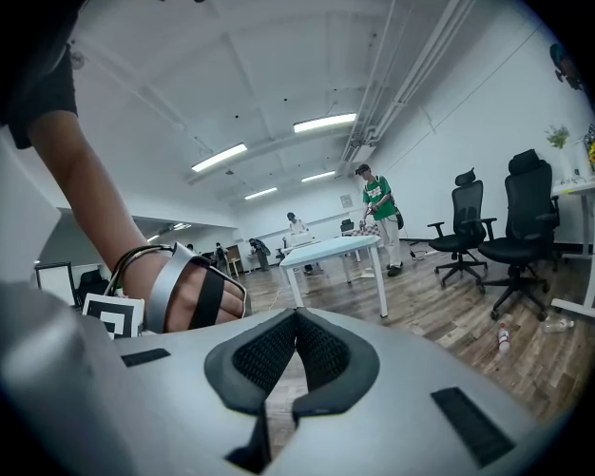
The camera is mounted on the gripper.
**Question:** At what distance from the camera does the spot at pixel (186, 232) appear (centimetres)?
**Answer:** 541.0 centimetres.

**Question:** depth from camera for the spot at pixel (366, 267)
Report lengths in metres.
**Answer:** I'd estimate 2.664 metres.

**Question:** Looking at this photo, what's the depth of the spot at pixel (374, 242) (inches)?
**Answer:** Approximately 42.4 inches.

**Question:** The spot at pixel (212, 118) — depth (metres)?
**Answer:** Maybe 2.163 metres.

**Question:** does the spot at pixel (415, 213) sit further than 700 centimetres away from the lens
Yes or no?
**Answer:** No

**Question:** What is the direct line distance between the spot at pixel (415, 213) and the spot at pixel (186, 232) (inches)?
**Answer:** The distance is about 324.7 inches.

